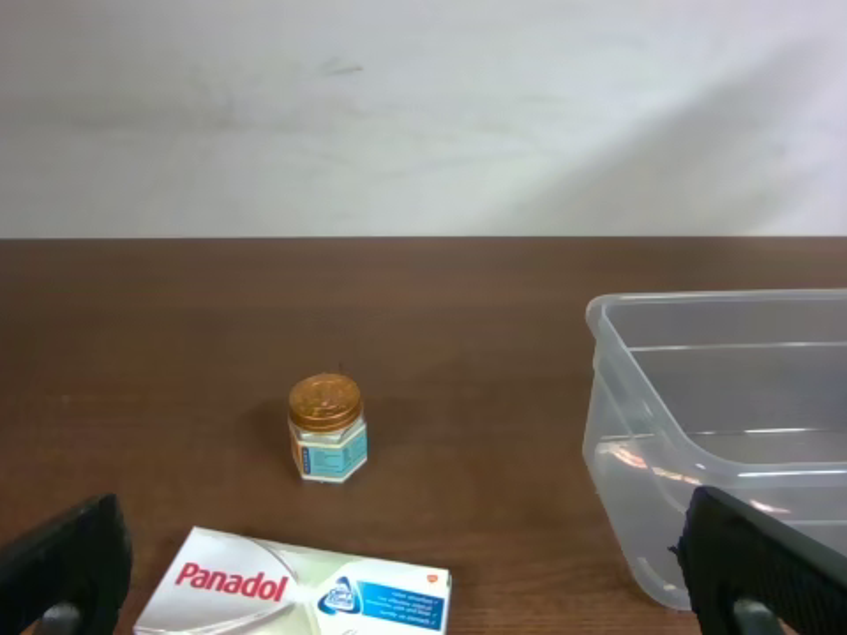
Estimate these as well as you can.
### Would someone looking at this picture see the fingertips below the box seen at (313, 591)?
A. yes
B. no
B

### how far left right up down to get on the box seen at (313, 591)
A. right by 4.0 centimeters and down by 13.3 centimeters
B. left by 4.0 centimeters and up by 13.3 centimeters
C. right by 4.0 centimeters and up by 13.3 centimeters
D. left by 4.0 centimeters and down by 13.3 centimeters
D

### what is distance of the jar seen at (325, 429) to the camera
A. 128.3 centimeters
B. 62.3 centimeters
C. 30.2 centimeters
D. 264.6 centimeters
C

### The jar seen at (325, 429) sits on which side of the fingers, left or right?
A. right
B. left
B

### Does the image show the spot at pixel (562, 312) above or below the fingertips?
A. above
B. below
A

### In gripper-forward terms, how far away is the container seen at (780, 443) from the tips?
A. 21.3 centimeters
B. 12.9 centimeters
A

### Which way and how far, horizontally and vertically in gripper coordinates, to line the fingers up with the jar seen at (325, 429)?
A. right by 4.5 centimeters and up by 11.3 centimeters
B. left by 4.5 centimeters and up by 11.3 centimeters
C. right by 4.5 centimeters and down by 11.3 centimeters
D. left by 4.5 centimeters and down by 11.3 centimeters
D

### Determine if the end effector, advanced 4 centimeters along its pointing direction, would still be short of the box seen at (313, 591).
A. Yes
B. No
A

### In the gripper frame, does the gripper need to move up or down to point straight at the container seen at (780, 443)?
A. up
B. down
B

